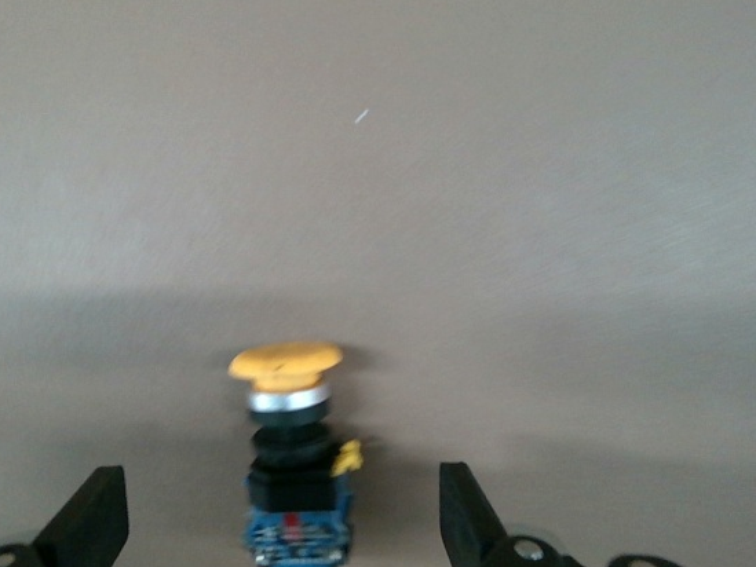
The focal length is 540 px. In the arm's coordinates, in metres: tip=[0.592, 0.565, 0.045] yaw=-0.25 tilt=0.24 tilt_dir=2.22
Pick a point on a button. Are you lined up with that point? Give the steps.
Button: at (288, 461)
Going straight down, the gripper lands at: (299, 449)
Error right in the image ≈ -0.004 m
Error up in the image ≈ -0.004 m
Image right, in the arm's axes = (cos(yaw), sin(yaw)) = (cos(-0.25), sin(-0.25)) = (0.969, -0.247)
Image up, in the arm's axes = (-sin(yaw), cos(yaw)) = (0.247, 0.969)
Move = error right × image right + error up × image up = -0.004 × (0.969, -0.247) + (-0.004) × (0.247, 0.969) = (-0.005, -0.003) m
Target = tip + move = (0.592, 0.565) + (-0.005, -0.003) = (0.587, 0.562) m
Distance to move = √((-0.005)² + (-0.003)²) = 0.006 m
Lined up (within 0.02 m)? 0.006 < 0.02, so yes
